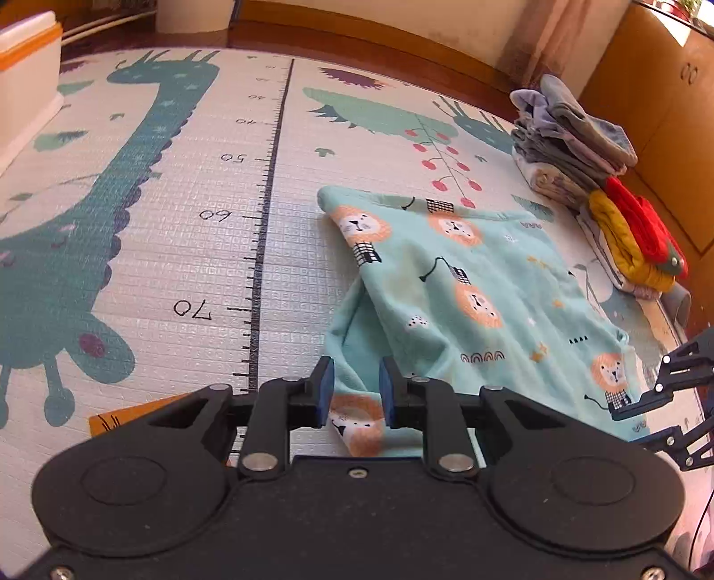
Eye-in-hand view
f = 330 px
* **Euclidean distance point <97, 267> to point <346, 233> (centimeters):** 21
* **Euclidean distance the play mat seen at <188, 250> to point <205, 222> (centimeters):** 4
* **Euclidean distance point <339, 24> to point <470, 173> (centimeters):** 111
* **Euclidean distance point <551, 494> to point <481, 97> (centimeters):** 127
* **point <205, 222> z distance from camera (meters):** 0.27
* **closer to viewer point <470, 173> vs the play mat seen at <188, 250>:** play mat seen at <188, 250>
